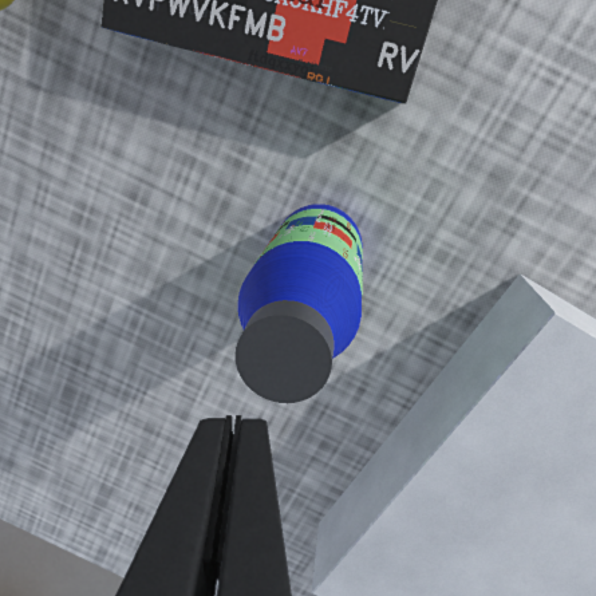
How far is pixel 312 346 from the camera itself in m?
0.160

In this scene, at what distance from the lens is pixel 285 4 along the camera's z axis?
0.232 meters

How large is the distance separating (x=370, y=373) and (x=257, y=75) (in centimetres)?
17.5

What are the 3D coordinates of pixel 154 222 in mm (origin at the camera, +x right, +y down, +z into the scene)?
(-82, -43, 300)

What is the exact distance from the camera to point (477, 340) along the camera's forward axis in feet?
0.945

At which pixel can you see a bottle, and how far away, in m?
[300,304], 0.168 m

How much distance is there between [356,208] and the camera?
28.4 cm

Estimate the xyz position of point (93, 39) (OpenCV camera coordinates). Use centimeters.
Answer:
(-10.5, -13.3, 27.0)

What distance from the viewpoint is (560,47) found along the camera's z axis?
0.819 feet

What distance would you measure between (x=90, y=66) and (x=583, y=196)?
0.851ft

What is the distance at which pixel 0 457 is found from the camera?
0.372 m

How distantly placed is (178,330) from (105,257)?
0.061 m

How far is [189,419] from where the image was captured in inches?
13.48

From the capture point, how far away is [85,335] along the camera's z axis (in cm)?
33.0

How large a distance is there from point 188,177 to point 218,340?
0.321 feet
